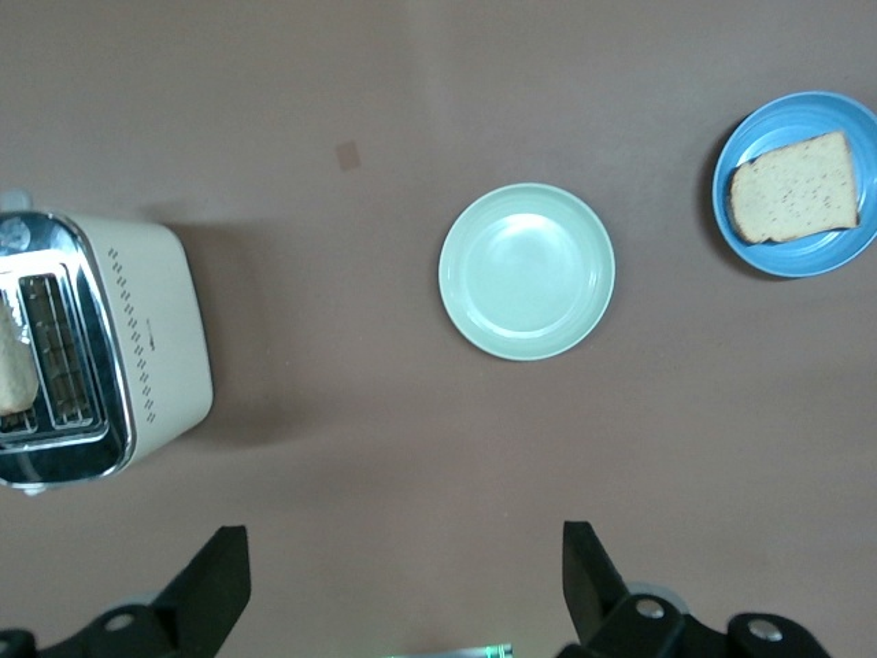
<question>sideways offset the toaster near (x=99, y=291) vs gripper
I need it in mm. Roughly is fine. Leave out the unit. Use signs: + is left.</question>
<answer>+292</answer>
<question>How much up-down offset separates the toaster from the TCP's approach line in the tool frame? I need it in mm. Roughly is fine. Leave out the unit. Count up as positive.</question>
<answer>+74</answer>
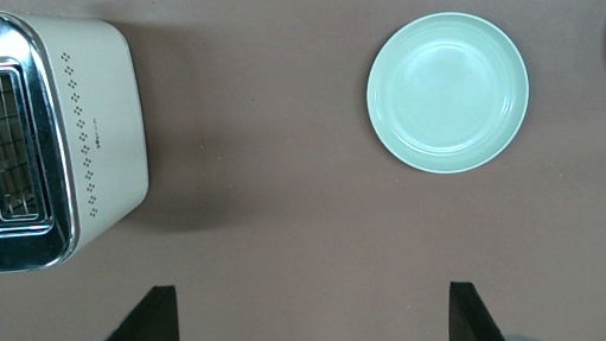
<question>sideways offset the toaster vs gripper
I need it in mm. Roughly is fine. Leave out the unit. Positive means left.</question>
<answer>+259</answer>
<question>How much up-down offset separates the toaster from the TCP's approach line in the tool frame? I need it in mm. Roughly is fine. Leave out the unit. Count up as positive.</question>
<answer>+14</answer>
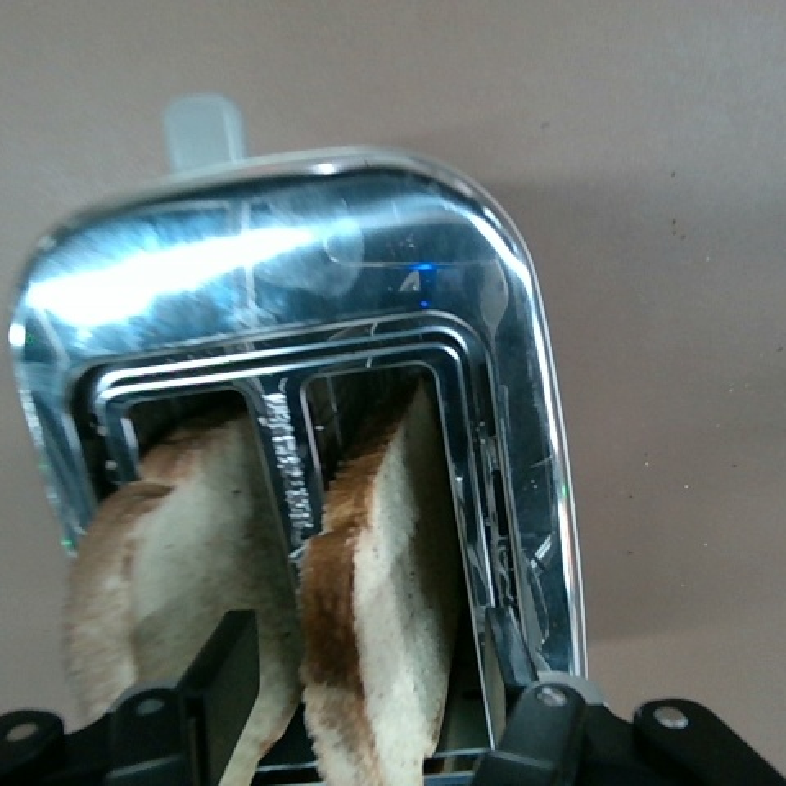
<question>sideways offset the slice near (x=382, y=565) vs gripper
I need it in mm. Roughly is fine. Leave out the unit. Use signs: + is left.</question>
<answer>-3</answer>
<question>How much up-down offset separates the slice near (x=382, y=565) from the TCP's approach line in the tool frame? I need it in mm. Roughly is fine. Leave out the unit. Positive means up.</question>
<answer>+18</answer>
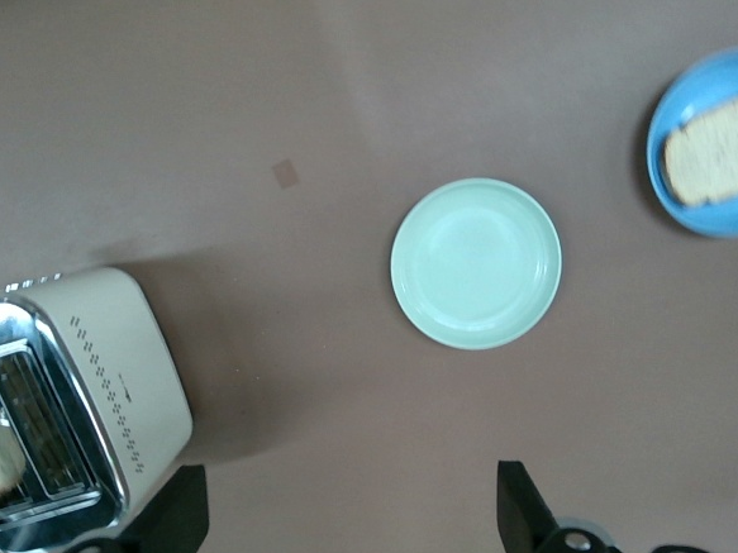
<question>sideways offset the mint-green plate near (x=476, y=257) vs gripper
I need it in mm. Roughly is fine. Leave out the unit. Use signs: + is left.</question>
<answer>-117</answer>
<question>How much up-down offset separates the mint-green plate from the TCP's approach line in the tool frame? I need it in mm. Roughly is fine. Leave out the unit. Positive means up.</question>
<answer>+62</answer>
